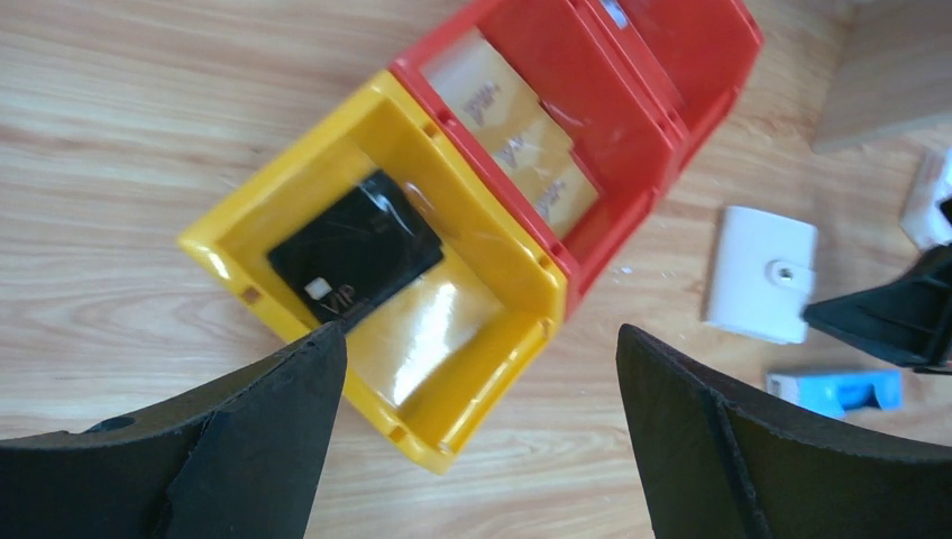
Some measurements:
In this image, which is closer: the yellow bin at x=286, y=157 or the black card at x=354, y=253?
the yellow bin

